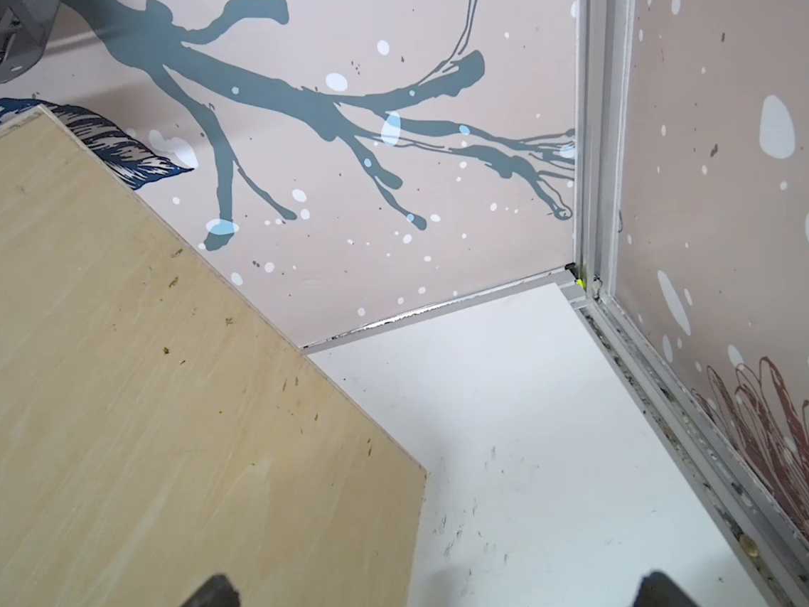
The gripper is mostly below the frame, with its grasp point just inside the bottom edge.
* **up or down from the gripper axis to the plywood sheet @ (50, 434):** down
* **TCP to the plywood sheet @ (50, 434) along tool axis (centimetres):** 7.5
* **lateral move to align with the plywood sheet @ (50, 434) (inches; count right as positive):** -5.6
